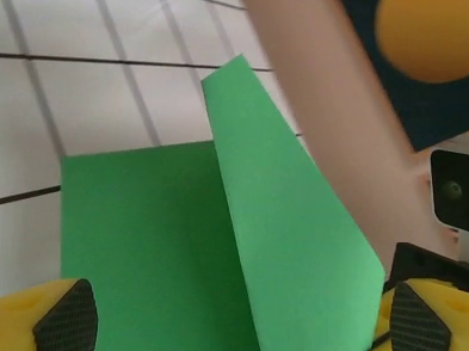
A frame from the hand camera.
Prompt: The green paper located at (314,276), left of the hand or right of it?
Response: That's right.

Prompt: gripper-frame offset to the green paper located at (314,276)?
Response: It's 0.025 m right, 0.047 m down and 0.056 m forward in the gripper's frame.

